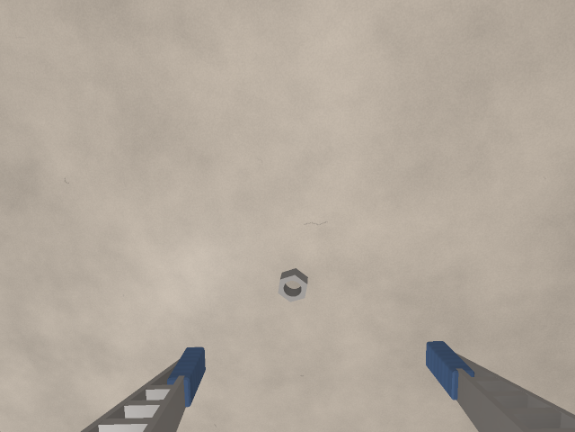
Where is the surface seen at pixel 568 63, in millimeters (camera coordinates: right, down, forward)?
(125, -68, 135)

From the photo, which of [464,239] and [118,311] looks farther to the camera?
[118,311]

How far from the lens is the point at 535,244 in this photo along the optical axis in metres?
0.162

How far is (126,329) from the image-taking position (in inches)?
8.27

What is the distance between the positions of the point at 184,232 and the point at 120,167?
51 mm

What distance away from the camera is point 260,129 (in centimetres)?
15.8

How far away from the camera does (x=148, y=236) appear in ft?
0.606

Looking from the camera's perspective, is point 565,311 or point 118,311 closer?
point 565,311

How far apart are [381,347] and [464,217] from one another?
0.095 metres

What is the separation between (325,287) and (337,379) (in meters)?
0.071

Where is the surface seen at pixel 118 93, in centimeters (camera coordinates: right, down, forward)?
(-8.9, -6.5, 15.9)

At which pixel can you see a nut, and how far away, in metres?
[291,292], 0.182 metres

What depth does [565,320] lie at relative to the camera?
174 mm

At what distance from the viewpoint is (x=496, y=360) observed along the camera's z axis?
0.187 meters

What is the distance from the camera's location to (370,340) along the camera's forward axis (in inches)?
7.55

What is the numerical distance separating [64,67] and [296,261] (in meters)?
0.162

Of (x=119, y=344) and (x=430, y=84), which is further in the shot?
(x=119, y=344)

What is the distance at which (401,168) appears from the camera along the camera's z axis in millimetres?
157
